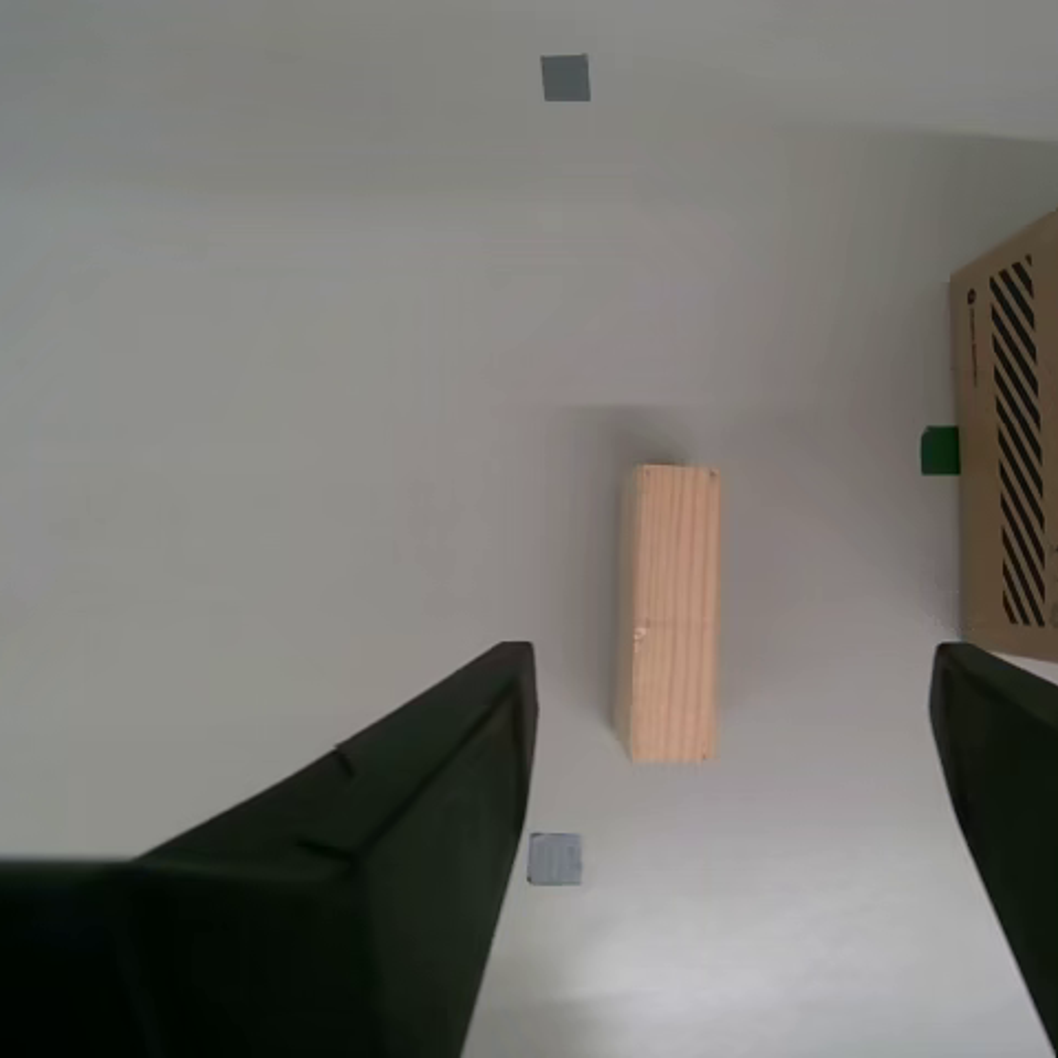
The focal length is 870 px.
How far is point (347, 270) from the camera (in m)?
0.41
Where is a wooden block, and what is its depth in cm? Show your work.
Position in the image: (668, 600)
Endpoints: (665, 762), (672, 466)
Span in the image = √((672 − 665)² + (762 − 466)²) = 296 px
Physical span ≈ 12.3 cm
Depth = focal length × physical span ÷ span in the image = 870 × 12.3 ÷ 296 = 36.2 cm
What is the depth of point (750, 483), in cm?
43.4
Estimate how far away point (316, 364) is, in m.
0.41
